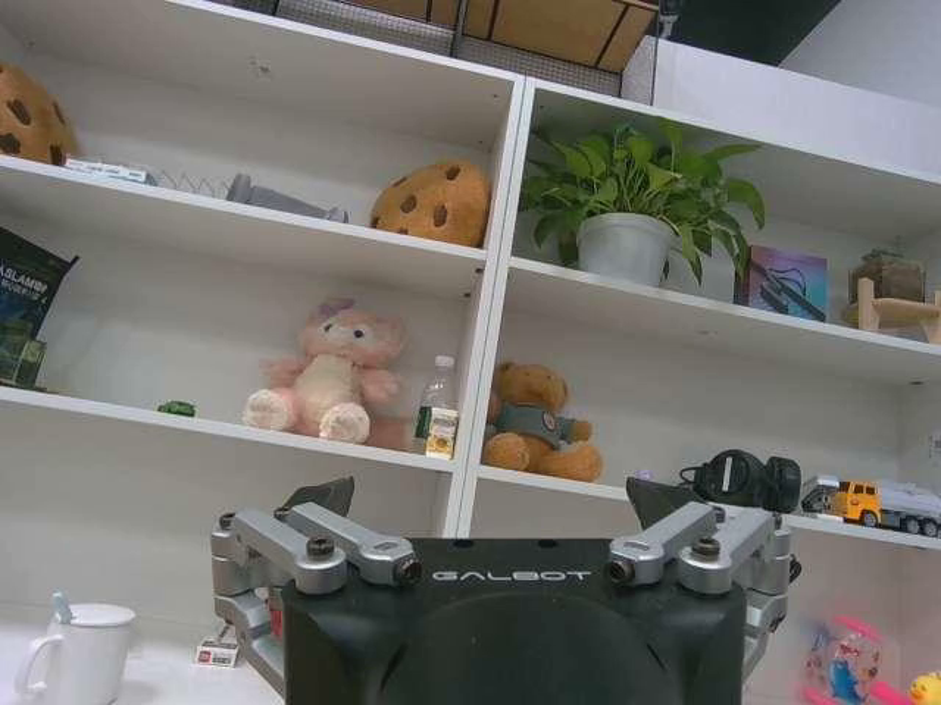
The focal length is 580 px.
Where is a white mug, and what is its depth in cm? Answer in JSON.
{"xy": [86, 646], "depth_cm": 63.1}
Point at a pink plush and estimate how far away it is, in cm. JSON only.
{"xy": [318, 395], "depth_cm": 94.9}
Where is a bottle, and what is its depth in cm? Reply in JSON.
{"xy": [435, 426], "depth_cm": 90.8}
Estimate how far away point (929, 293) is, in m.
1.217
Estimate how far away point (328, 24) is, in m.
1.254
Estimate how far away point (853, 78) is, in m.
2.233
